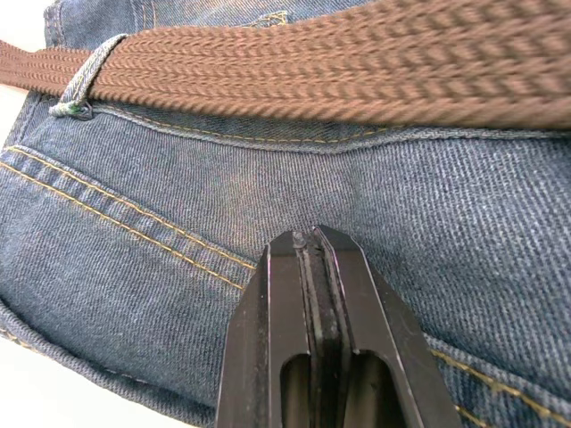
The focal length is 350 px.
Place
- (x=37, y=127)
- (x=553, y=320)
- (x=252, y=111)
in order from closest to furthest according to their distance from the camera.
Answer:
(x=553, y=320) < (x=252, y=111) < (x=37, y=127)

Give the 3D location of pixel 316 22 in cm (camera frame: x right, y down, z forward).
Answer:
(0.9, -5.6, 10.3)

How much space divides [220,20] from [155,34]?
3.5 cm

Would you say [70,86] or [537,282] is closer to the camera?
[537,282]

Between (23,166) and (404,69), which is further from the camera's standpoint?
(23,166)

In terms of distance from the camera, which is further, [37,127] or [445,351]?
[37,127]

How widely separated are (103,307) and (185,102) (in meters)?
0.066

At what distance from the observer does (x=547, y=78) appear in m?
0.072

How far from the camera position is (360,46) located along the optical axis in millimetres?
92

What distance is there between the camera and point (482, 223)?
7.4 centimetres

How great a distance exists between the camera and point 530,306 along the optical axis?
0.069 metres

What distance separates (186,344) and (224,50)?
0.303ft

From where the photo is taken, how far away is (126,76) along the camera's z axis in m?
0.126

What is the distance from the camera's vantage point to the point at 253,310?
0.208 feet

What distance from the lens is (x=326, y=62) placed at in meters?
0.096

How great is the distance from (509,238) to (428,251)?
0.054ft

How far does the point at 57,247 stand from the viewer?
108 millimetres

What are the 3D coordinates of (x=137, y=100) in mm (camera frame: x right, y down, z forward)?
(-51, -38, 120)

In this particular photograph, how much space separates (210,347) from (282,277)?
38 millimetres

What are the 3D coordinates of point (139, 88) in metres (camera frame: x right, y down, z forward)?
(-0.051, -0.042, 0.121)

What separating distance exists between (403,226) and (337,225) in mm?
19

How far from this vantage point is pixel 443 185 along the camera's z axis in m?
0.078

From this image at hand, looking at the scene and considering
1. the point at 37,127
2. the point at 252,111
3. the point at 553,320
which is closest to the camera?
the point at 553,320
